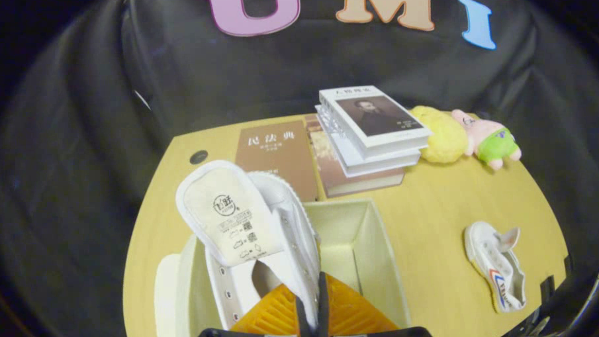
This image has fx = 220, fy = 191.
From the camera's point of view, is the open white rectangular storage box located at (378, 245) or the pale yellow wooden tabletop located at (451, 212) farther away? pale yellow wooden tabletop
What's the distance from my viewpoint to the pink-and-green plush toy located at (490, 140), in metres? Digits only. 0.415
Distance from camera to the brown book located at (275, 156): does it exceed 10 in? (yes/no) yes
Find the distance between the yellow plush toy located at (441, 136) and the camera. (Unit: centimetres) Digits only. 41.6
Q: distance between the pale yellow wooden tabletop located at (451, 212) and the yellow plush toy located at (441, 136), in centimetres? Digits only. 19.8
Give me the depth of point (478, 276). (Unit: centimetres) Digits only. 25.0
